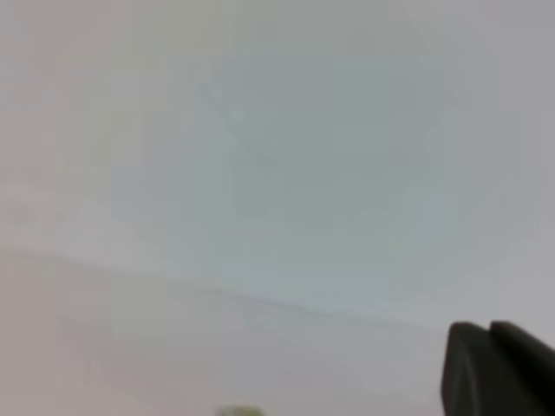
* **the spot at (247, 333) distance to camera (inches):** 25
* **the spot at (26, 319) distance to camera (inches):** 24
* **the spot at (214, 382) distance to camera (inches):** 22
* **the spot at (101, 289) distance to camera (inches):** 27
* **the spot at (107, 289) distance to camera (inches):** 27
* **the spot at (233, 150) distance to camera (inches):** 25
